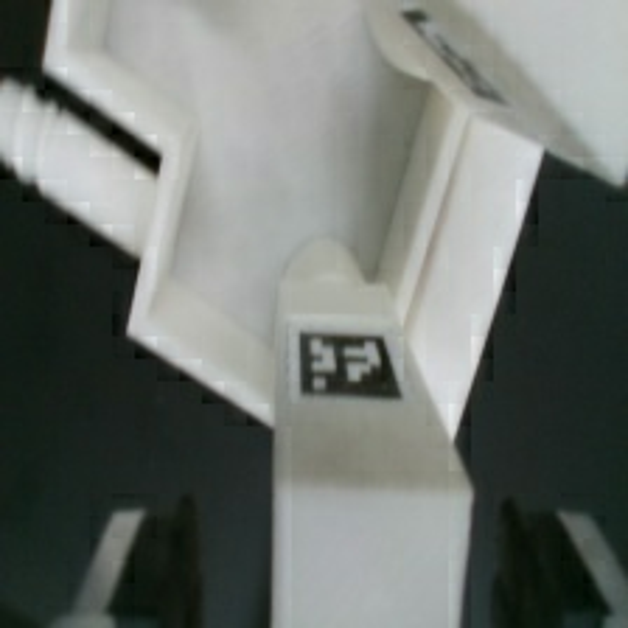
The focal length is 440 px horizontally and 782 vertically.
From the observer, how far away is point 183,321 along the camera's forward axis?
0.136m

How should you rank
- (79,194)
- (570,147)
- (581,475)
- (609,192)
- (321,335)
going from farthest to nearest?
1. (581,475)
2. (609,192)
3. (79,194)
4. (321,335)
5. (570,147)

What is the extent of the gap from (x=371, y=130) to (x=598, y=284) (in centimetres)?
9.0

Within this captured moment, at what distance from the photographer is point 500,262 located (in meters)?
0.123

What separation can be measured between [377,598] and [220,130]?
0.326 feet

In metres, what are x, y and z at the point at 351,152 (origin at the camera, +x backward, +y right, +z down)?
(-0.145, 0.011, -0.029)

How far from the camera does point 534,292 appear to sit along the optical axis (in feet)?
0.524

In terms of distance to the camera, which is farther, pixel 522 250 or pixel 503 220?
pixel 522 250

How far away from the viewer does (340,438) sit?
77 mm

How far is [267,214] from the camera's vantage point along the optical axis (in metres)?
0.147

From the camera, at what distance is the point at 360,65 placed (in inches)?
5.50

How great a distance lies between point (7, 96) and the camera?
0.399ft

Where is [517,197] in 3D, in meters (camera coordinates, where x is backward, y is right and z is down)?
(-0.119, 0.053, -0.017)

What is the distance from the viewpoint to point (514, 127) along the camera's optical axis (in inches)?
3.51

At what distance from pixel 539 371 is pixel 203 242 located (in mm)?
125

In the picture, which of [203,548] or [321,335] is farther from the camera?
[203,548]

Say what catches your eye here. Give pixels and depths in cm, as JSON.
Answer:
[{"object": "tagged block", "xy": [360, 463], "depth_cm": 7.2}]

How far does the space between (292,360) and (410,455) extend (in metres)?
0.031
